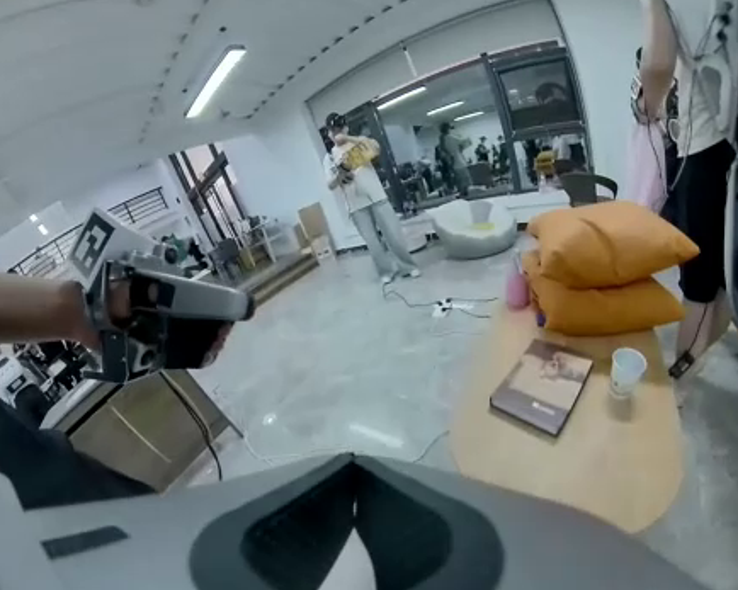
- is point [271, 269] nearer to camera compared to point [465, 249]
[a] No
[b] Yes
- [a]
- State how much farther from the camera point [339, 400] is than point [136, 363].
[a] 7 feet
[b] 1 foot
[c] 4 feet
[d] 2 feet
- [c]
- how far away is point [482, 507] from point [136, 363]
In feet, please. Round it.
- 1 foot
